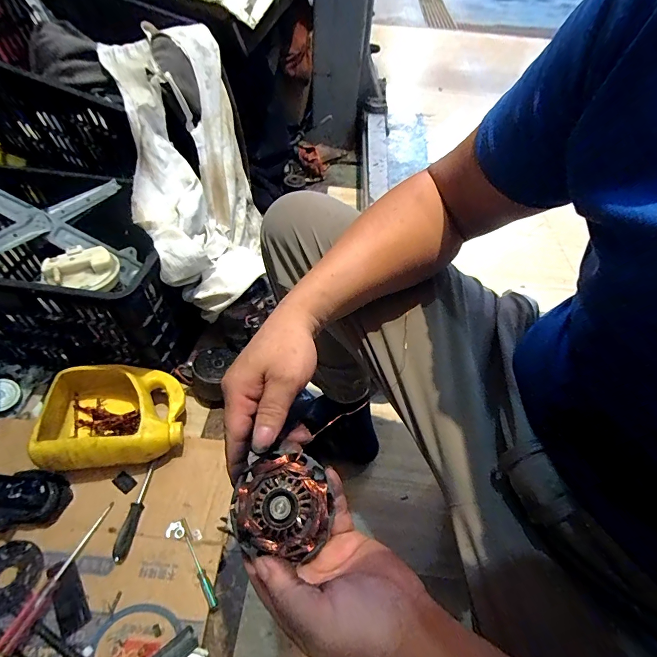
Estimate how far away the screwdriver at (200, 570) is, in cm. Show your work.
Edge pixels: (187, 533), (215, 611)
Real size across the line of sight ~ 12.8 cm
Size in the image = sqrt((215 - 187)**2 + (611 - 533)**2) = 83 px
Focal length ~ 360 px
Distance from the camera = focal length * real size / size in the image = 360 * 12.8 / 83 = 55.5 cm
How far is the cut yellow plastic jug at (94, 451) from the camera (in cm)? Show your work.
Edge pixels: (28, 440), (183, 439)
Real size across the line of sight ~ 28.6 cm
Size in the image = sqrt((183 - 28)**2 + (440 - 439)**2) = 155 px
Distance from the camera = focal length * real size / size in the image = 360 * 28.6 / 155 = 66.4 cm
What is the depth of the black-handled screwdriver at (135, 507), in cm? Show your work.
Edge pixels: (152, 462), (116, 564)
Real size across the line of sight ~ 18.2 cm
Size in the image = sqrt((152 - 116)**2 + (564 - 462)**2) = 108 px
Distance from the camera = focal length * real size / size in the image = 360 * 18.2 / 108 = 60.7 cm
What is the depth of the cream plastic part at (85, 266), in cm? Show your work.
Edge pixels: (41, 265), (120, 269)
Real size across the line of sight ~ 14.0 cm
Size in the image = sqrt((120 - 41)**2 + (269 - 265)**2) = 79 px
Distance from the camera = focal length * real size / size in the image = 360 * 14.0 / 79 = 63.8 cm
